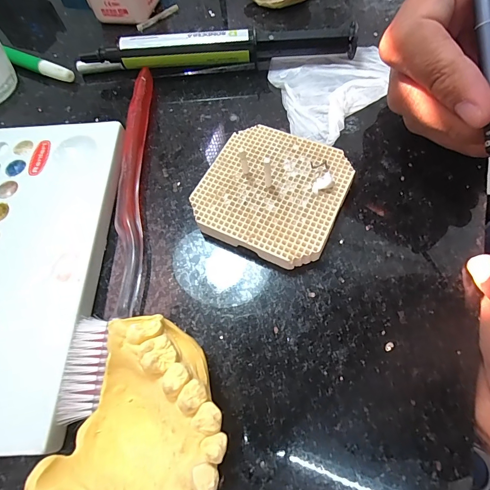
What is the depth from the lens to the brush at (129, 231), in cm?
16.6
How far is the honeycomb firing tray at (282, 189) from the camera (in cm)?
16.5
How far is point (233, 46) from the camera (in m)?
0.20
